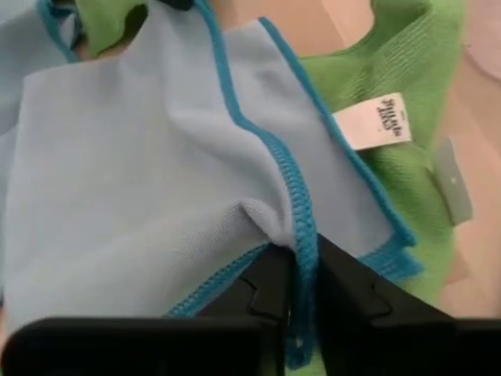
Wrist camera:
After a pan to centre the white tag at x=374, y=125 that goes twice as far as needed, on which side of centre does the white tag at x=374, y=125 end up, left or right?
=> left
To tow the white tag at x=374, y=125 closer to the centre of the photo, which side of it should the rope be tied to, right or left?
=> left
